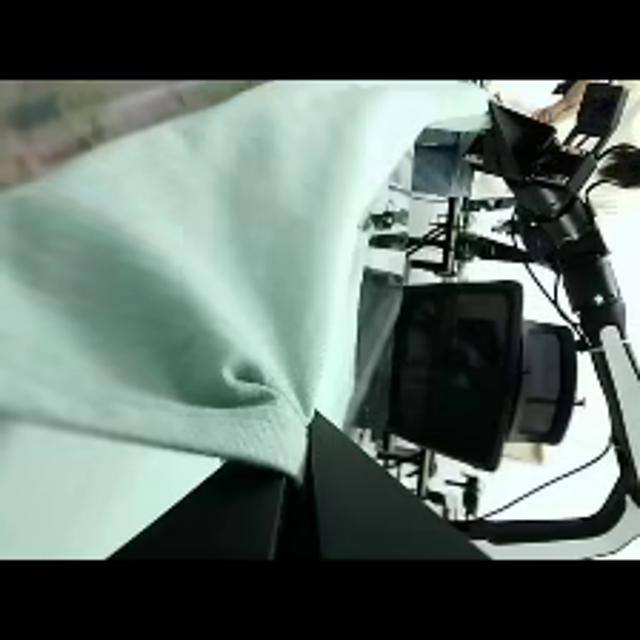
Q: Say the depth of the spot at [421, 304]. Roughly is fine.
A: 182cm.
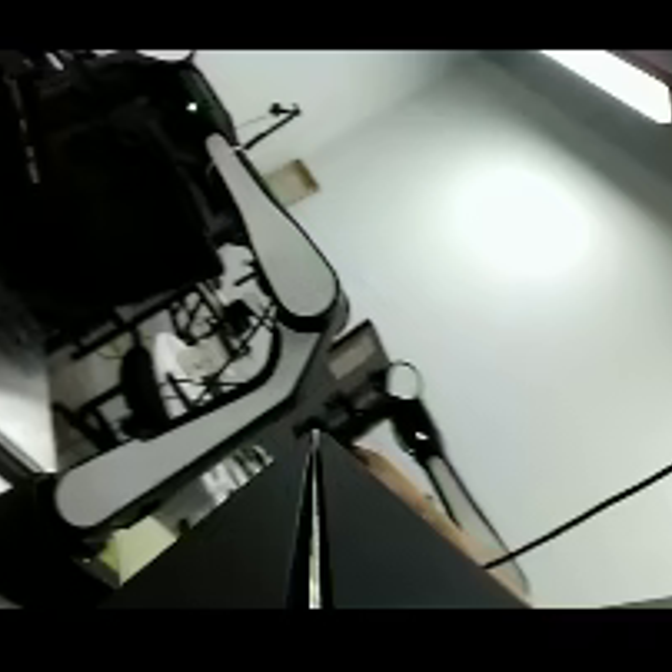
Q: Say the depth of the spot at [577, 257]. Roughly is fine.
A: 378cm.
